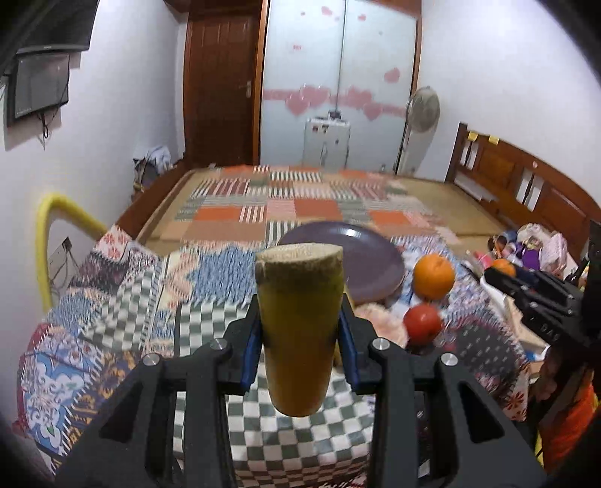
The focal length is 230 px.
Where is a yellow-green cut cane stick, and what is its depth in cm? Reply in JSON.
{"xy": [301, 330], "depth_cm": 8.7}
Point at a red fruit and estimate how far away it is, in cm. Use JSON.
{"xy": [423, 323], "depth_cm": 21.5}
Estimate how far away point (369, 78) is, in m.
1.72
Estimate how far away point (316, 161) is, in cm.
181.4
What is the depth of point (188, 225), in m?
0.76
